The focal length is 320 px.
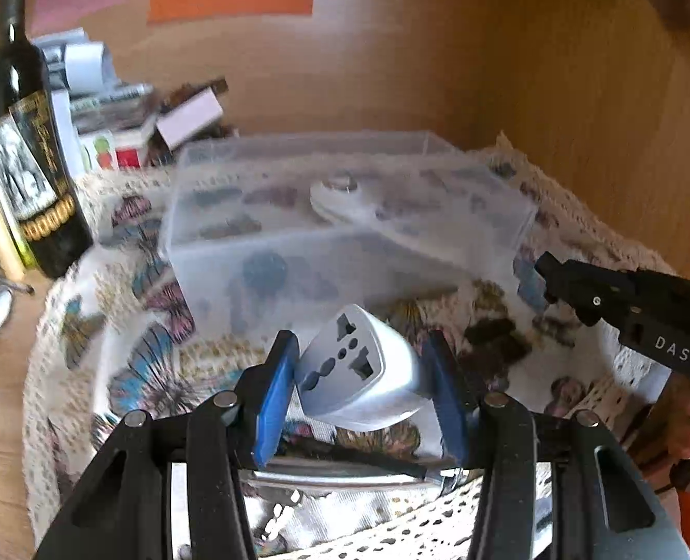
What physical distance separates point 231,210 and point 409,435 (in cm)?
25.0

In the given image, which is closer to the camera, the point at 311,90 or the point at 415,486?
the point at 415,486

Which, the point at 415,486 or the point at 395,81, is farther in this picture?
the point at 395,81

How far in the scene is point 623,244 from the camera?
284 mm

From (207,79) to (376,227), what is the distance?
0.32 m

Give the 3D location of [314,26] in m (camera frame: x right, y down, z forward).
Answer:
(-0.043, -0.315, 0.304)

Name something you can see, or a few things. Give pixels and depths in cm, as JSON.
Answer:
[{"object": "storage box", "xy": [341, 245], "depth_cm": 16.8}]

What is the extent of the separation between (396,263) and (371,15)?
0.36m

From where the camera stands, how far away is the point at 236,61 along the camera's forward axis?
0.30 m

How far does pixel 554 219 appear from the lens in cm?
35.5

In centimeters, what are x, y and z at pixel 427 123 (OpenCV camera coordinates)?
(13.1, -25.1, 45.7)

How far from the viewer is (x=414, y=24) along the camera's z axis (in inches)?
13.12

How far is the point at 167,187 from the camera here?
10.85 inches

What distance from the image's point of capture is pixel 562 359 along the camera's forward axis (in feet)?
0.63

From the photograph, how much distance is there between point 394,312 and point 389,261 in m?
0.04

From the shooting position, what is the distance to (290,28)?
29.6 cm

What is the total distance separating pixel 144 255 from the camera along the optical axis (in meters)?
0.22

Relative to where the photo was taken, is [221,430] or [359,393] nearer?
[221,430]
